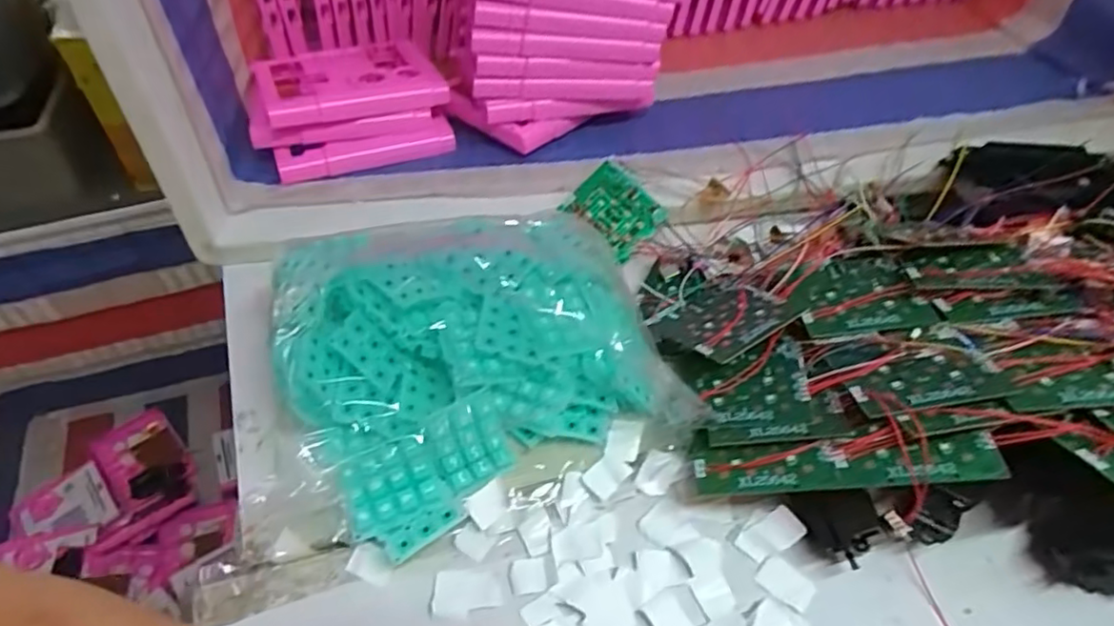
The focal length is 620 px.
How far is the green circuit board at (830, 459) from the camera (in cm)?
34.3
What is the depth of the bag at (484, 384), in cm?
40.5
